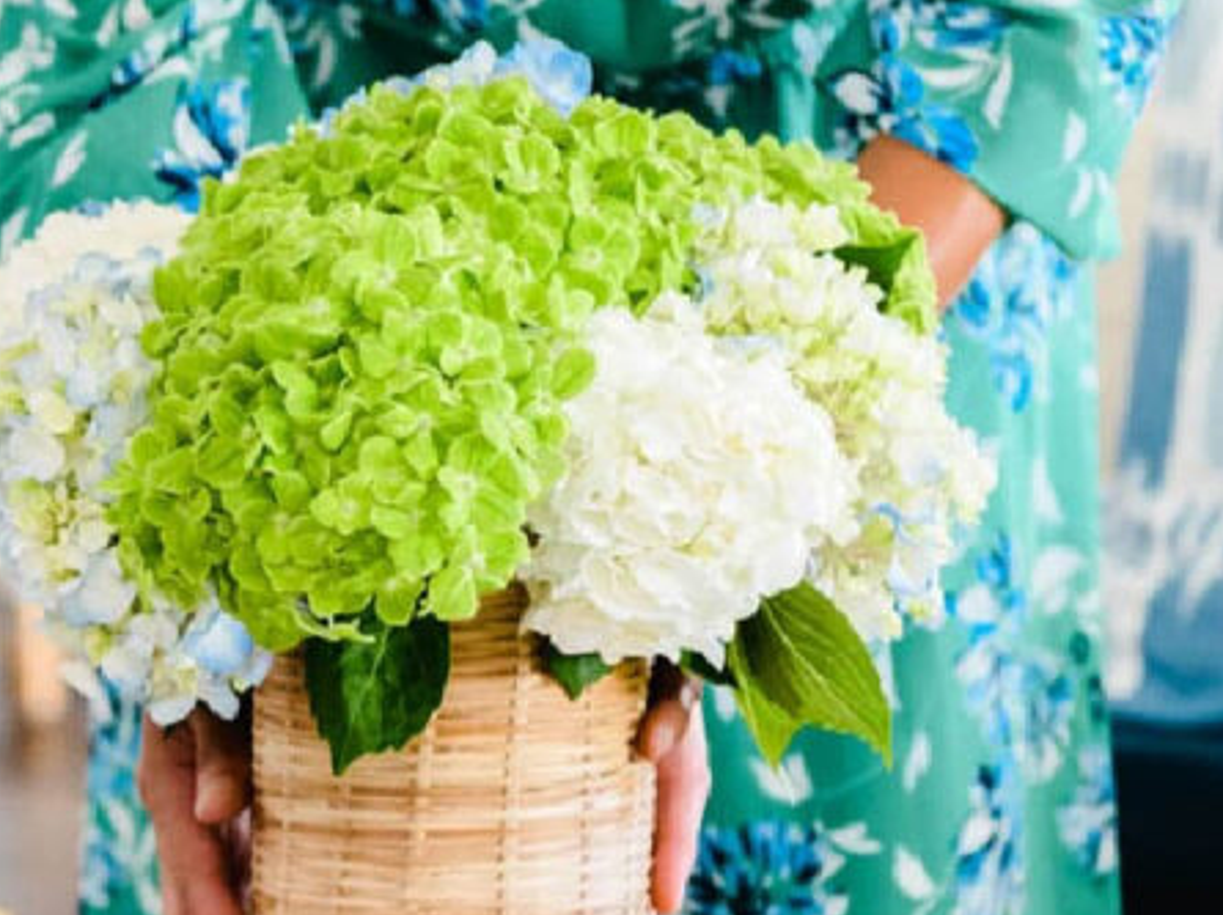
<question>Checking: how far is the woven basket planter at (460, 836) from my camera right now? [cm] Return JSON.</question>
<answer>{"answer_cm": 201.6}</answer>
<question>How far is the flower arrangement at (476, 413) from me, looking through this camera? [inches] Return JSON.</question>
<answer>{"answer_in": 75.2}</answer>
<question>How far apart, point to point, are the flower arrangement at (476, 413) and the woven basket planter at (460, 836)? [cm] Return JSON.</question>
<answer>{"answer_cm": 16.7}</answer>
